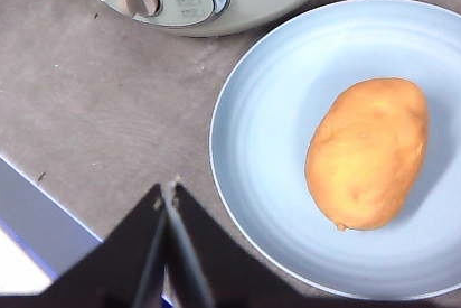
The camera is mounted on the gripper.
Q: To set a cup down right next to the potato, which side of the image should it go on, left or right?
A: Right
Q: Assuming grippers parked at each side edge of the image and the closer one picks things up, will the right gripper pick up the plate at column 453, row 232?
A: Yes
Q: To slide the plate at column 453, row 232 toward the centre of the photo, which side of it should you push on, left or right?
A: Right
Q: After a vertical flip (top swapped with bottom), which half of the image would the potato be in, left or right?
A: Right
